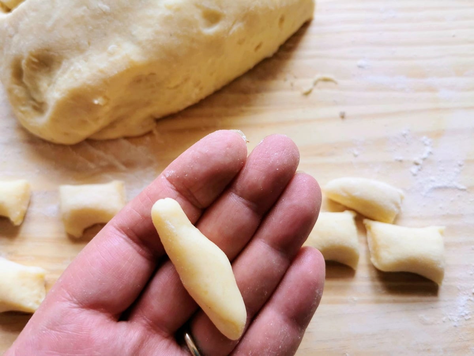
how big is the dough piece near (201,268) lengthwise
In m, please. Roughly is fine. Number only.
0.05
What's the camera depth reading for the dough piece near (201,268)? In m, please. Roughly is fine. Number only.
0.19
